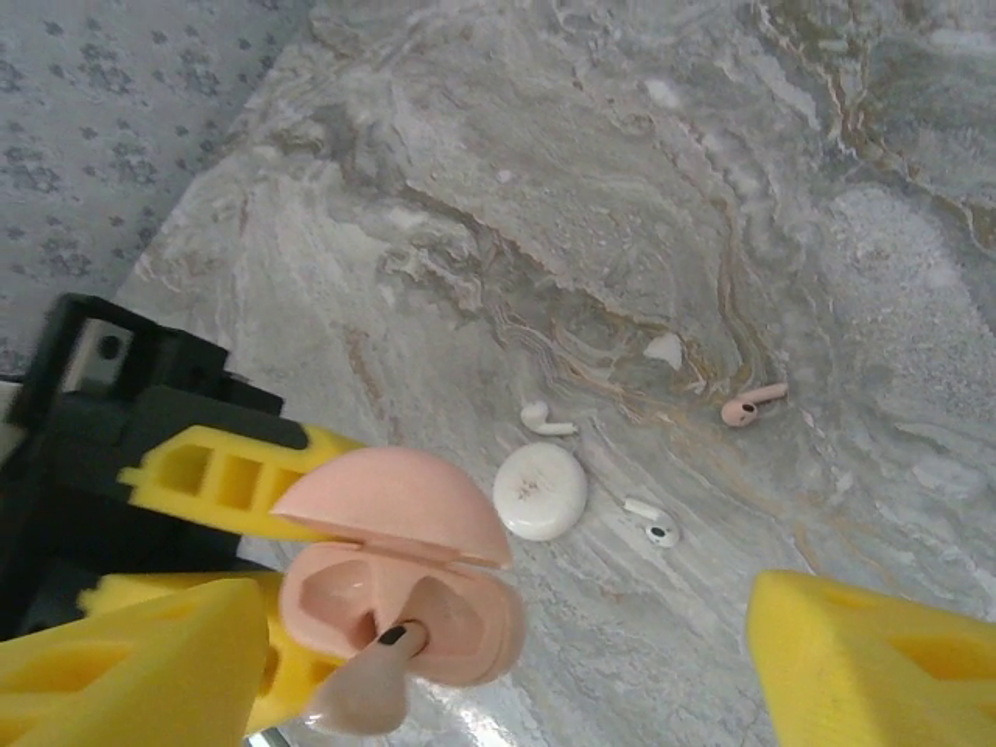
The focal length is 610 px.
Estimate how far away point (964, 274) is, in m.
0.272
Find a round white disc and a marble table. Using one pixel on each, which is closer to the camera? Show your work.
Round white disc: pixel (540, 490), depth: about 30.3 cm
Marble table: pixel (623, 187), depth: about 37.3 cm
Comparison: 30.3 < 37.3
Answer: round white disc
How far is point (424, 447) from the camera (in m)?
0.368
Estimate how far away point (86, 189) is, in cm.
59.3
